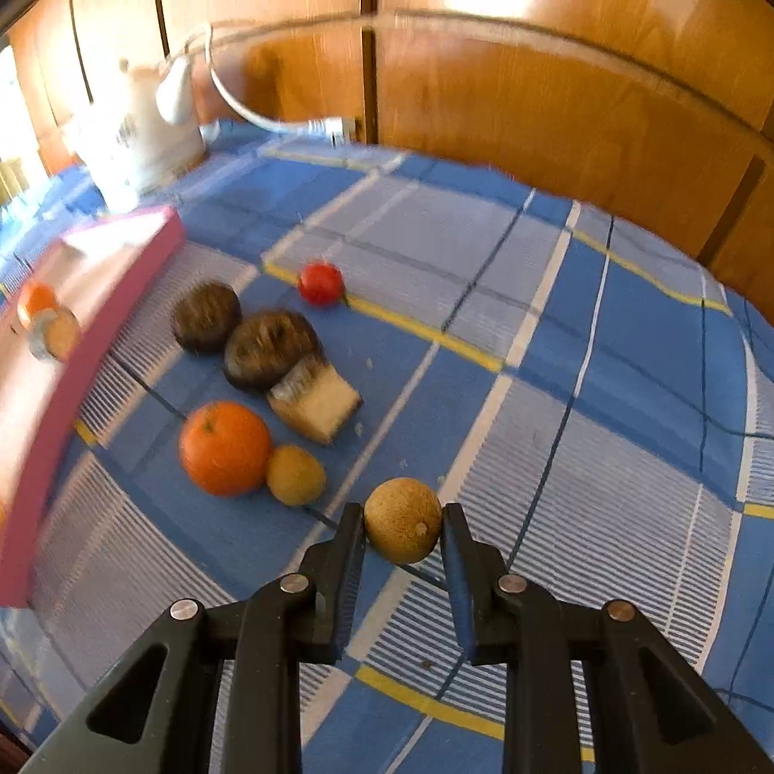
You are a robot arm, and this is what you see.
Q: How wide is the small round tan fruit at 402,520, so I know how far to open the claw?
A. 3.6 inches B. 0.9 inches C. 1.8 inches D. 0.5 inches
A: B. 0.9 inches
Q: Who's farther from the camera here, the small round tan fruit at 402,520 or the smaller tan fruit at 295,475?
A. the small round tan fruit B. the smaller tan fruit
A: B. the smaller tan fruit
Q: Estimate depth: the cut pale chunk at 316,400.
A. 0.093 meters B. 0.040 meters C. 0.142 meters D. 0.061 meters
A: C. 0.142 meters
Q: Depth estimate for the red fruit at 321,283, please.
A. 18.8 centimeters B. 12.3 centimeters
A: A. 18.8 centimeters
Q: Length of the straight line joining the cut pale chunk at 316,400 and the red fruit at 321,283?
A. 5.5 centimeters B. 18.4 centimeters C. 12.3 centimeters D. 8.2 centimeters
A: D. 8.2 centimeters
